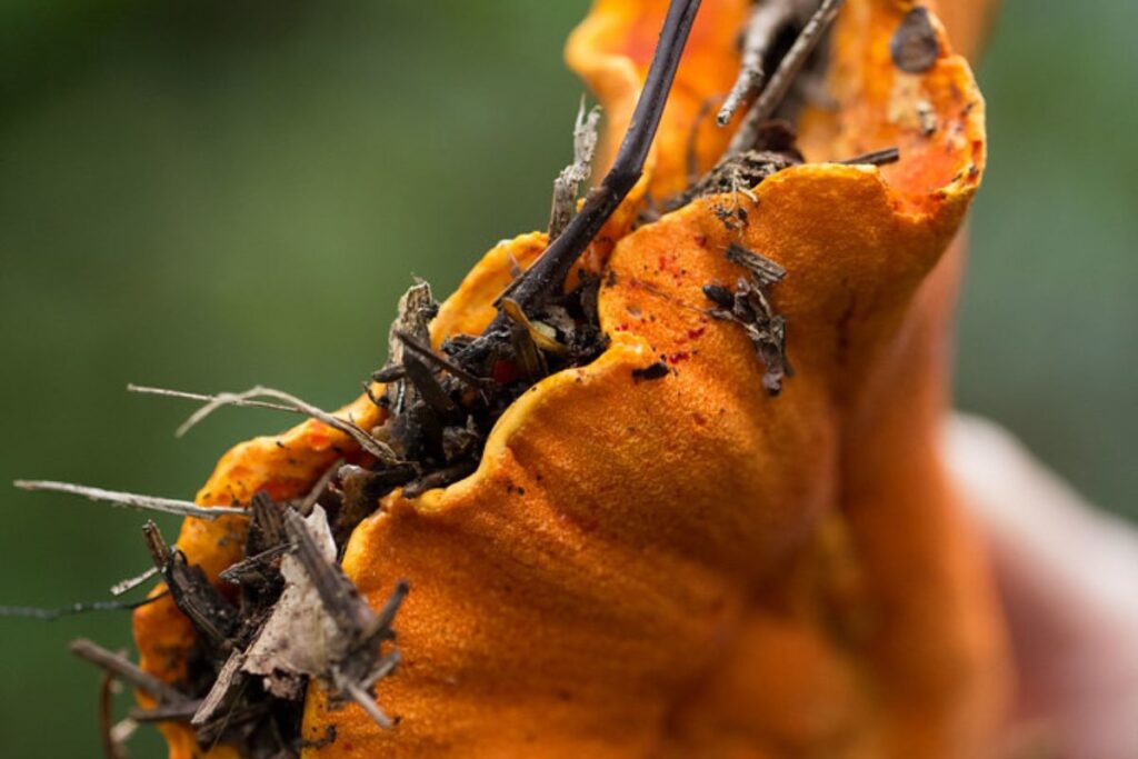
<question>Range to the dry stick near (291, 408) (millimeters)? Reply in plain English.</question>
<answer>The dry stick near (291, 408) sits about 149 mm away.</answer>
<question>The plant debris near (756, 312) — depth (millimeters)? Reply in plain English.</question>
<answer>Somewhere near 153 mm.</answer>
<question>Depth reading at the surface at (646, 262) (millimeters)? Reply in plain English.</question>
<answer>Somewhere near 150 mm.</answer>
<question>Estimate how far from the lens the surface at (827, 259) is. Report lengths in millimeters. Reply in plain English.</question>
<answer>Roughly 153 mm from the viewpoint.</answer>
